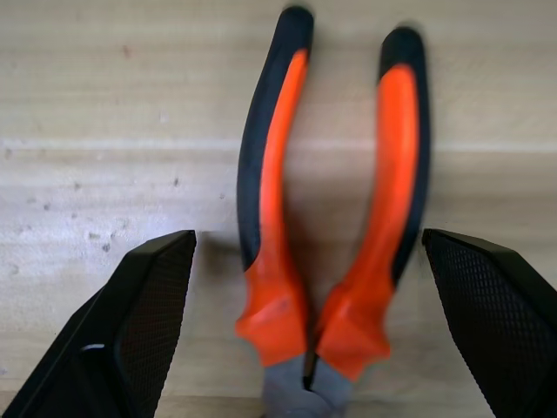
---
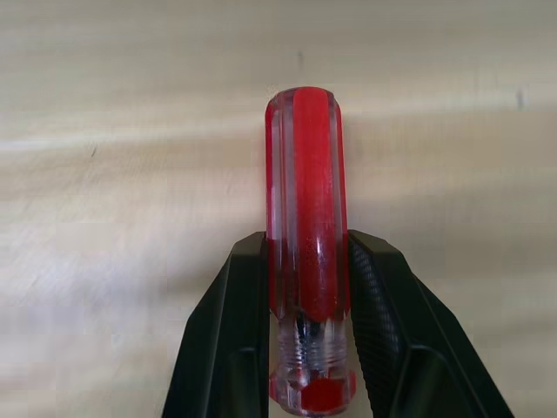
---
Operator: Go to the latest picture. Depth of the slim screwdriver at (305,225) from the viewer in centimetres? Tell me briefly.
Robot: Roughly 8.6 cm from the viewpoint.
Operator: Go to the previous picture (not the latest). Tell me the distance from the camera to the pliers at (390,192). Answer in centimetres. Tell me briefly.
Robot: Somewhere near 9.7 cm.
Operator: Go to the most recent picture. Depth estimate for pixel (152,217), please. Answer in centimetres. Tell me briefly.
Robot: It's roughly 10.6 cm from the lens.
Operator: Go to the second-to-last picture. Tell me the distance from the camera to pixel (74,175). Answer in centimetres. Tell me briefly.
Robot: It's about 11.3 cm away.
